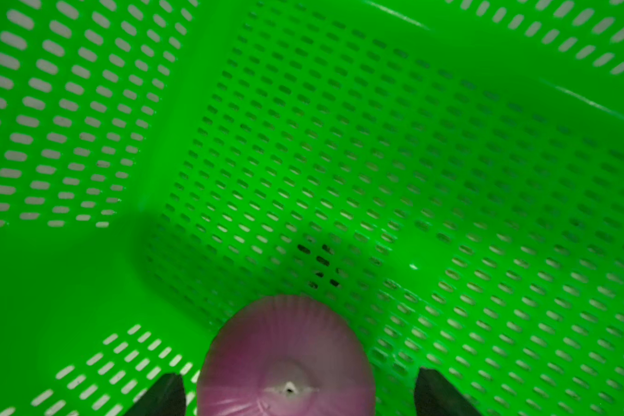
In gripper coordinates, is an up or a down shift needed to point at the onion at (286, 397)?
down
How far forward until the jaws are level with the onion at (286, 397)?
0.01 meters
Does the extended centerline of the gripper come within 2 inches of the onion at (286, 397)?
yes
